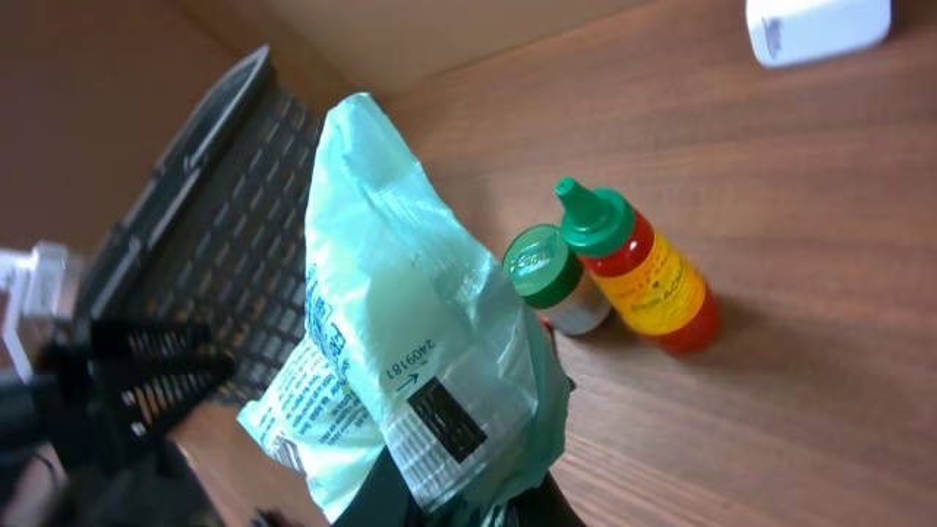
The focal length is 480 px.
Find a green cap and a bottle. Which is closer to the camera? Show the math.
Green cap: at (596, 227), depth ≈ 26.0 cm
Bottle: at (659, 293), depth ≈ 29.1 cm
Comparison: 26.0 < 29.1
Closer to the camera: green cap
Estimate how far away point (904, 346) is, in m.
0.272
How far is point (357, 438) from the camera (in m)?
0.097
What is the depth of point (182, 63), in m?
0.863
